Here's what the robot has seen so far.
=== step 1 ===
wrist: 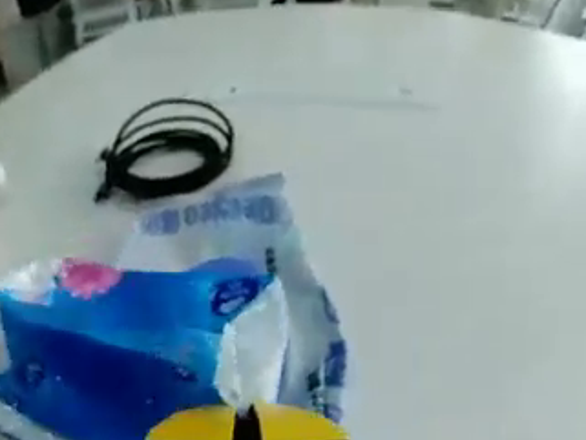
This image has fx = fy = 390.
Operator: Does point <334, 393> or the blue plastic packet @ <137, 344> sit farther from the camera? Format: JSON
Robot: {"result": "point <334, 393>"}
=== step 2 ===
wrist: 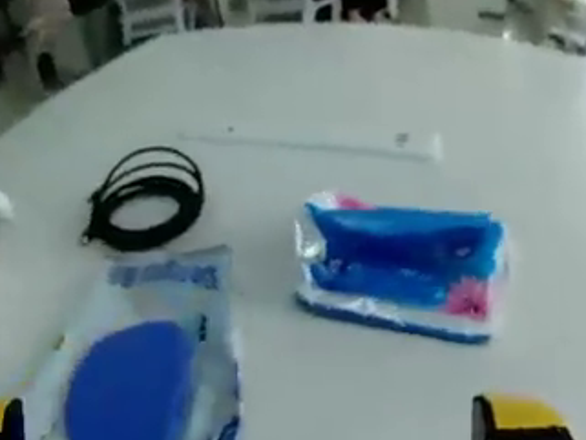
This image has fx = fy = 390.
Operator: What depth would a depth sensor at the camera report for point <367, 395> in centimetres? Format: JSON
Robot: {"result_cm": 19.3}
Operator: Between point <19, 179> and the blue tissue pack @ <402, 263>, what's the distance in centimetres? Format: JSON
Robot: {"result_cm": 47.8}
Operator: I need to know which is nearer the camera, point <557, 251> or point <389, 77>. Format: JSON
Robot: {"result": "point <557, 251>"}
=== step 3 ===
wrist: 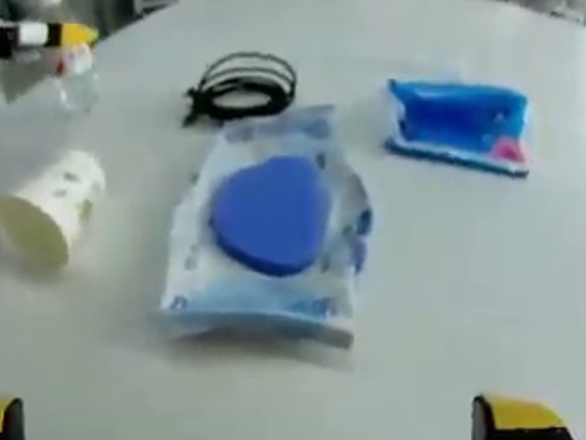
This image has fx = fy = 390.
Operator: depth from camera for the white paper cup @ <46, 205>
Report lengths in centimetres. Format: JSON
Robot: {"result_cm": 21.3}
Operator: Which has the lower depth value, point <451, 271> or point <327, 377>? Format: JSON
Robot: {"result": "point <327, 377>"}
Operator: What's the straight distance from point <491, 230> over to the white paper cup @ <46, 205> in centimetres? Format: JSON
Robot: {"result_cm": 29.8}
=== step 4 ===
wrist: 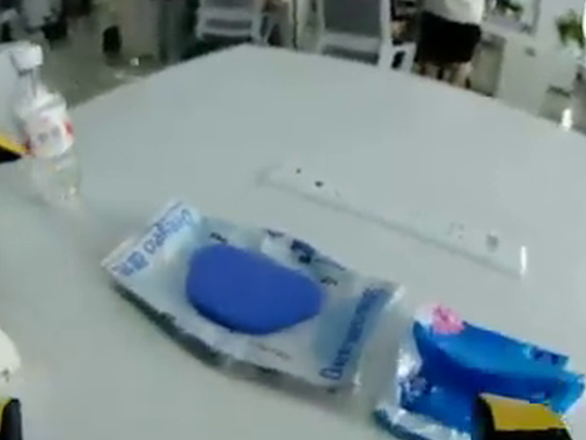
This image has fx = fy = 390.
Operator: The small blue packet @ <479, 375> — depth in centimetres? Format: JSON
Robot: {"result_cm": 20.6}
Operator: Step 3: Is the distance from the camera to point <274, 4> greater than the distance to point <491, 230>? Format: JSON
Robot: {"result": true}
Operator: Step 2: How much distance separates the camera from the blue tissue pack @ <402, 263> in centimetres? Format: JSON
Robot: {"result_cm": 24.2}
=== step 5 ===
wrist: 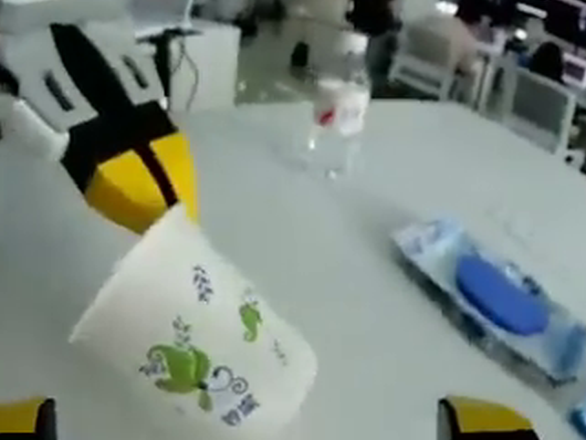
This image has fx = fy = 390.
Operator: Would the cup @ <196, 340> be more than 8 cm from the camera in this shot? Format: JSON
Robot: {"result": true}
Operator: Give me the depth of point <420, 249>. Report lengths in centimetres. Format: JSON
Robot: {"result_cm": 35.4}
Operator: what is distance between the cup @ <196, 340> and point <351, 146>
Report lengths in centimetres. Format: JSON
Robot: {"result_cm": 37.6}
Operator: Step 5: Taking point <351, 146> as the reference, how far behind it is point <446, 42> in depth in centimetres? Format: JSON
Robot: {"result_cm": 214.5}
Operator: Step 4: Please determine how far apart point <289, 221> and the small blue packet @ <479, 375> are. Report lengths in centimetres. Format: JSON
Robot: {"result_cm": 21.8}
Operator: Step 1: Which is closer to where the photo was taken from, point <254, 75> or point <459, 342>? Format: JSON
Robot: {"result": "point <459, 342>"}
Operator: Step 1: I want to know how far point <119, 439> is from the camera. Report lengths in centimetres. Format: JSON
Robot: {"result_cm": 11.5}
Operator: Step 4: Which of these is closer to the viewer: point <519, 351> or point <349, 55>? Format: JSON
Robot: {"result": "point <519, 351>"}
